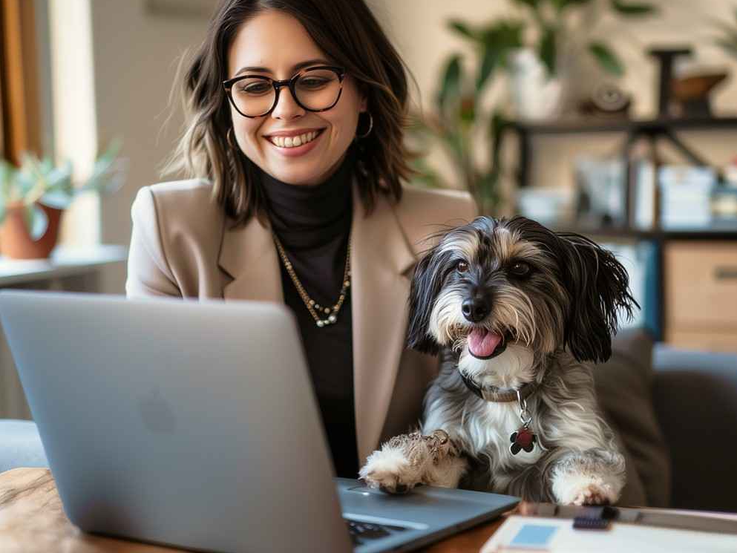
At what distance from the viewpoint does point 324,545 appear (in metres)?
0.95

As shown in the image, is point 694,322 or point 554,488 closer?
point 554,488

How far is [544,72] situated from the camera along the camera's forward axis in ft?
14.4

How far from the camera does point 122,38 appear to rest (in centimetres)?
380

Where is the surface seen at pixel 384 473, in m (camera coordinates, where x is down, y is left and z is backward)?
(0.21, -0.02, -1.19)

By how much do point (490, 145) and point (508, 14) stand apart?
2.04 ft

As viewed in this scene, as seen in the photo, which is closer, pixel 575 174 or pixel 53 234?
pixel 53 234

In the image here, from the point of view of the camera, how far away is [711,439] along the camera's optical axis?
222cm

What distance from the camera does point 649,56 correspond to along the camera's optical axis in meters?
4.48

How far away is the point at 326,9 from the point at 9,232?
1820mm

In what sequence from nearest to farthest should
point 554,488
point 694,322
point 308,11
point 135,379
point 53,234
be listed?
point 135,379, point 554,488, point 308,11, point 53,234, point 694,322

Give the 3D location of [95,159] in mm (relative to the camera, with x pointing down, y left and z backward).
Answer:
(-379, 883, -3532)

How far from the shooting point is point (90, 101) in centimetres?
365

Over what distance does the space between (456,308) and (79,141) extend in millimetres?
2588

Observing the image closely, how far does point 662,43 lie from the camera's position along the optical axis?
4649 mm

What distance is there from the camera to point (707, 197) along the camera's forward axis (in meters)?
4.23

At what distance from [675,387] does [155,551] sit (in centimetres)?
145

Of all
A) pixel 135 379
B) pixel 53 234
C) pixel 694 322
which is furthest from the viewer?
pixel 694 322

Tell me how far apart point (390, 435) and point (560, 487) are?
398 mm

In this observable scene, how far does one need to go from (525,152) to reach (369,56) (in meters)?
3.14

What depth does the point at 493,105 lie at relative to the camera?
488 cm

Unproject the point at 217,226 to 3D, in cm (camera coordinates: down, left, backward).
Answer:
(-8, 24, -173)

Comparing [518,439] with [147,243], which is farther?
[147,243]
